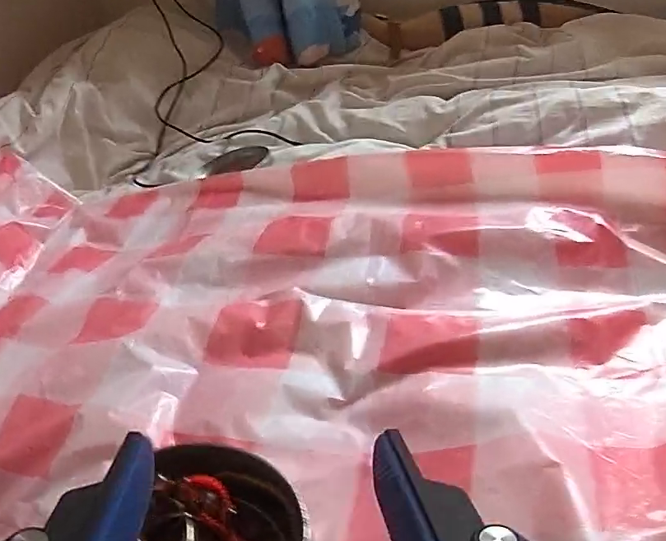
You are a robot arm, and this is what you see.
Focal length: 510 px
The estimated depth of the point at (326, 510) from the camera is 21.5 cm.
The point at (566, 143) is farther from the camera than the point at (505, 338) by 22.4 cm.
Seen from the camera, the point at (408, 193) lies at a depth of 43.7 cm.
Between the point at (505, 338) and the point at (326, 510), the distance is 14.3 cm.
